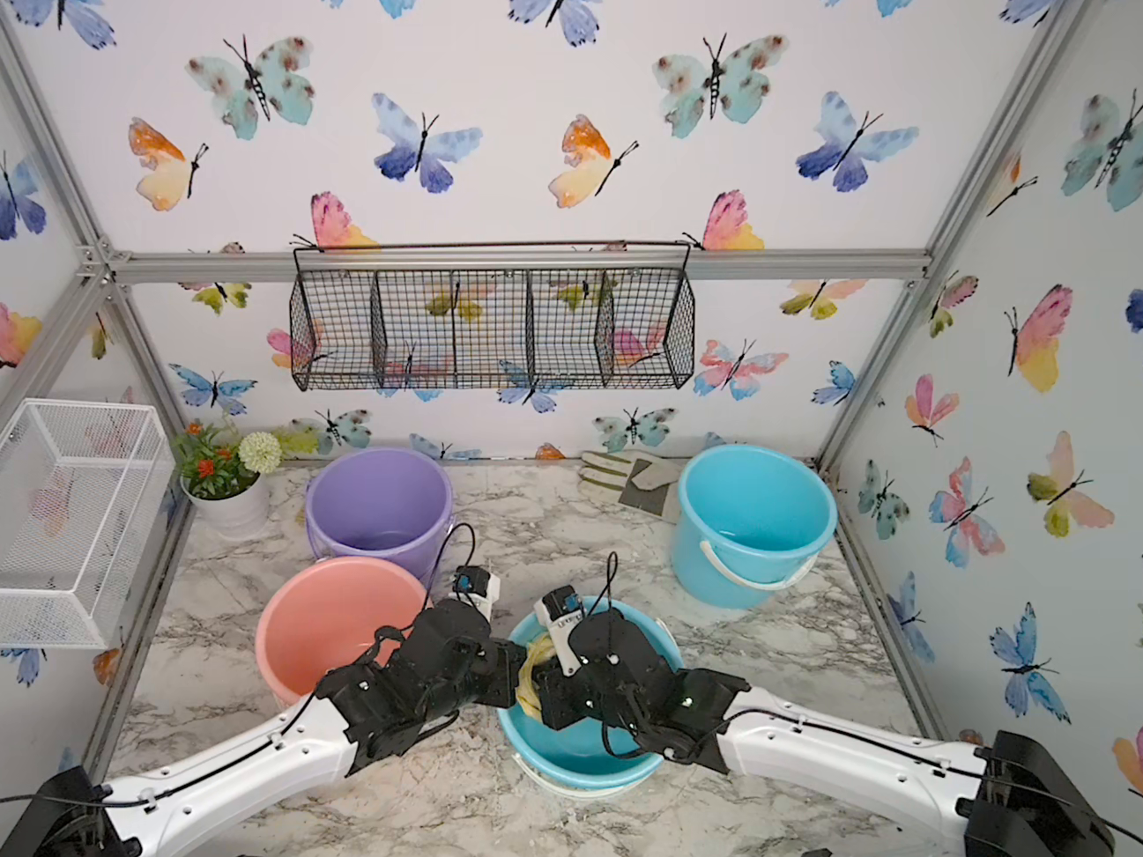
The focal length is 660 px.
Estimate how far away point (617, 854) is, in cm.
81.5
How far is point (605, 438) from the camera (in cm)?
124.1
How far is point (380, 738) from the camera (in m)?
0.56
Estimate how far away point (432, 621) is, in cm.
59.0
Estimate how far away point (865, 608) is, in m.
1.06
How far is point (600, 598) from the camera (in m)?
0.71
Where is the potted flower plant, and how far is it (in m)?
(222, 477), 1.020 m
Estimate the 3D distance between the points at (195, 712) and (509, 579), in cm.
50.3
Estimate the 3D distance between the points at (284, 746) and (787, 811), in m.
0.67
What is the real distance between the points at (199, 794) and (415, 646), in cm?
20.9
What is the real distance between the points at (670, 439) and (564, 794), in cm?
73.4
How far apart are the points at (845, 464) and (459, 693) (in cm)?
94.5
